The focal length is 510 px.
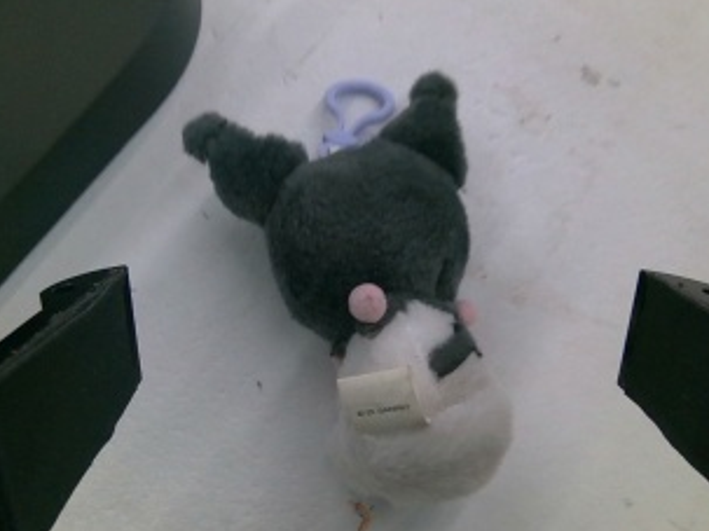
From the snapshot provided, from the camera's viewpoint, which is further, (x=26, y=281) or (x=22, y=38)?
(x=22, y=38)

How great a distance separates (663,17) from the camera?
0.726 feet

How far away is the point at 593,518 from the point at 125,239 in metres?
0.19

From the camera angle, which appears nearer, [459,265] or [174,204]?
[459,265]

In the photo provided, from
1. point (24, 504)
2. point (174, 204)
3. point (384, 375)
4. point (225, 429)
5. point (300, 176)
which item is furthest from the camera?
point (174, 204)

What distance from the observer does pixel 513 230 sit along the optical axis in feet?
0.64

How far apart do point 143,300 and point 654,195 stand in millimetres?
196

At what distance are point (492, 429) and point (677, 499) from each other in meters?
0.09

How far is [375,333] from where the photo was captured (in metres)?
0.13

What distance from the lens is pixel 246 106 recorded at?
0.674 ft

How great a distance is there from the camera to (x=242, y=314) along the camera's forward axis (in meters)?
0.18

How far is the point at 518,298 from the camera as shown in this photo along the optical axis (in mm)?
187

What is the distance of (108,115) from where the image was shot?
180 millimetres

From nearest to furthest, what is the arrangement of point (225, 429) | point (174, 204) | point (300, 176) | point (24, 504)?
point (24, 504), point (300, 176), point (225, 429), point (174, 204)

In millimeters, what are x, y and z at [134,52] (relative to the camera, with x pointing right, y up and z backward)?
(-78, 76, -175)

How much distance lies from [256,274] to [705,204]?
6.76 inches

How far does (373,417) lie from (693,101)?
0.19 meters

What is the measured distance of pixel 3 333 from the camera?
0.18 metres

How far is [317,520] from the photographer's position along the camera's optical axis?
0.543ft

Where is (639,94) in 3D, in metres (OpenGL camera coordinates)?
(0.116, 0.069, -0.211)

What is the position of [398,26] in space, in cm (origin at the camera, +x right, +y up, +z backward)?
(1.9, 10.3, -21.8)

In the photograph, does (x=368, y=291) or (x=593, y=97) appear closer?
(x=368, y=291)

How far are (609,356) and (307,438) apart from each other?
0.11 m
